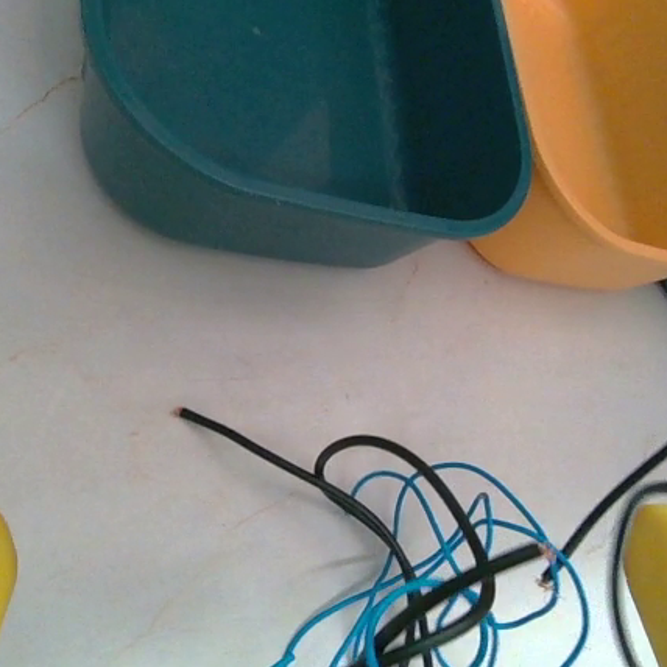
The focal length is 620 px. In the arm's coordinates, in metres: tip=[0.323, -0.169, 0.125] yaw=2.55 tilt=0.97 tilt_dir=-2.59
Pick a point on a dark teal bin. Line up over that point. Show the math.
Dark teal bin: at (301, 100)
Going straight down, the gripper lands at: (128, 555)
Gap right in the picture ~ 0.052 m
Gap up in the picture ~ 0.184 m
Picture right, in the arm's axes = (cos(yaw), sin(yaw)) = (cos(2.55), sin(2.55)) = (-0.830, 0.558)
Picture up, in the arm's axes = (-sin(yaw), cos(yaw)) = (-0.558, -0.830)
Move = gap right * picture right + gap up * picture up = 0.052 * (-0.830, 0.558) + 0.184 * (-0.558, -0.830) = (-0.146, -0.124) m
Target = tip + move = (0.323, -0.169) + (-0.146, -0.124) = (0.177, -0.293) m
Length of the move = sqrt((-0.146)**2 + (-0.124)**2) = 0.192 m
Lined up before moving (within 0.02 m)? 0.192 >= 0.02, so no
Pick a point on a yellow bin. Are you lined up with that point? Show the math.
Yellow bin: at (638, 201)
Going straight down, the gripper lands at: (128, 555)
Gap right in the picture ~ 0.269 m
Gap up in the picture ~ 0.192 m
Picture right, in the arm's axes = (cos(yaw), sin(yaw)) = (cos(2.55), sin(2.55)) = (-0.830, 0.558)
Picture up, in the arm's axes = (-sin(yaw), cos(yaw)) = (-0.558, -0.830)
Move = gap right * picture right + gap up * picture up = 0.269 * (-0.830, 0.558) + 0.192 * (-0.558, -0.830) = (-0.330, -0.009) m
Target = tip + move = (0.323, -0.169) + (-0.330, -0.009) = (-0.007, -0.178) m
Length of the move = sqrt((-0.330)**2 + (-0.009)**2) = 0.330 m
Lined up (within 0.02 m)? 0.330 >= 0.02, so no
